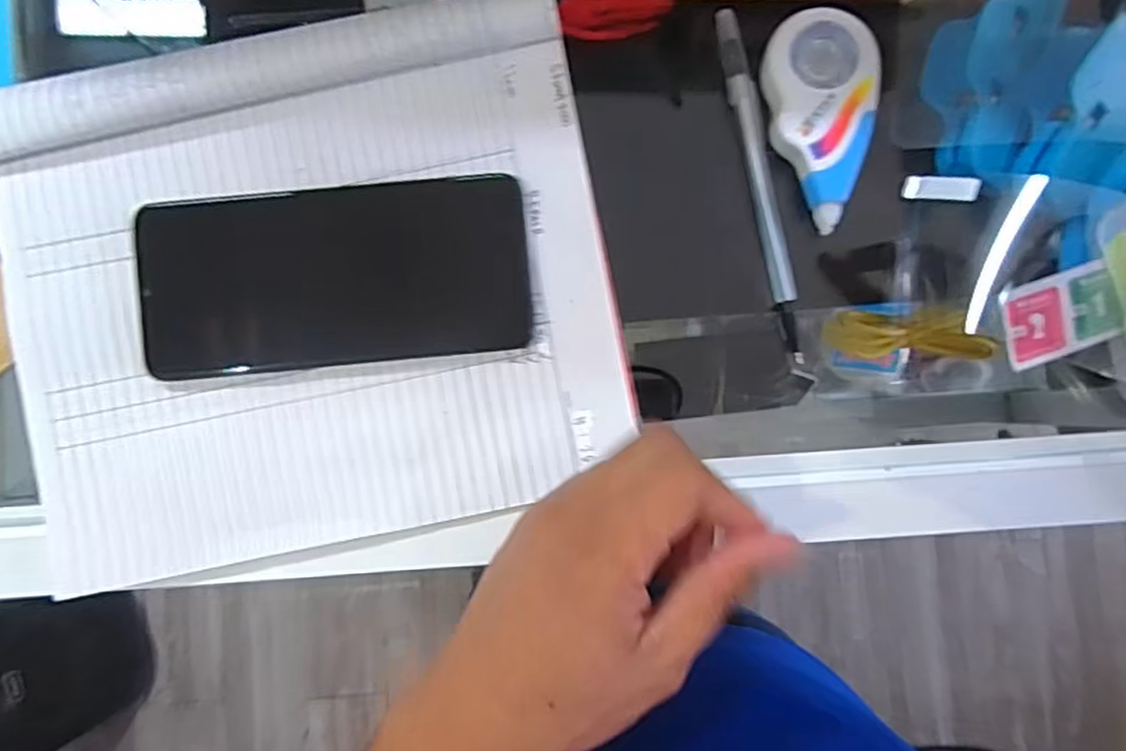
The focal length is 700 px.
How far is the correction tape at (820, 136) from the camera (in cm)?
29.7
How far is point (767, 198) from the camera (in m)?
0.301
